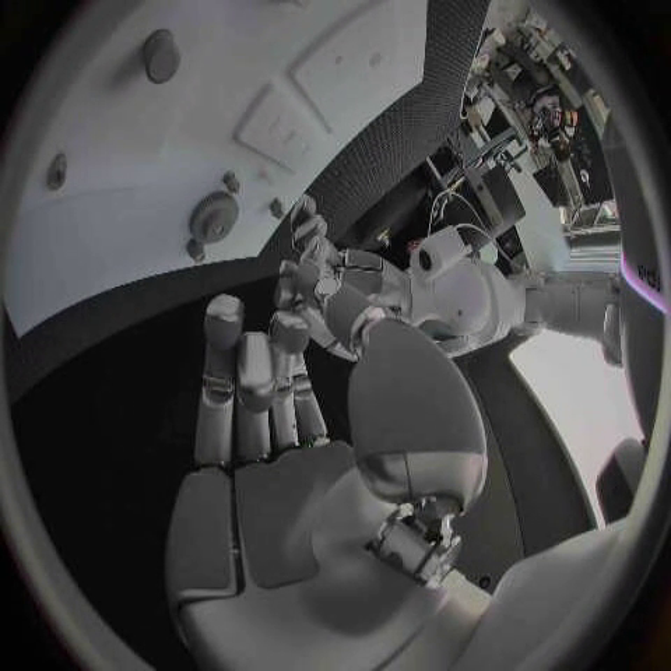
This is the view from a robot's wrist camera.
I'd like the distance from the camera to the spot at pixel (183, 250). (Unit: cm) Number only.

18.7

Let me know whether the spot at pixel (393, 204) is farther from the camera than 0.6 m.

yes

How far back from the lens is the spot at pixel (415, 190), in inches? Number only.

44.5

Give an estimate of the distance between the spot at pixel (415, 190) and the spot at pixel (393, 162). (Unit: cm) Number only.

98.9

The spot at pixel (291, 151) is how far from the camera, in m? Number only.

0.180

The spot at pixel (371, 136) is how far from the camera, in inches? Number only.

9.8

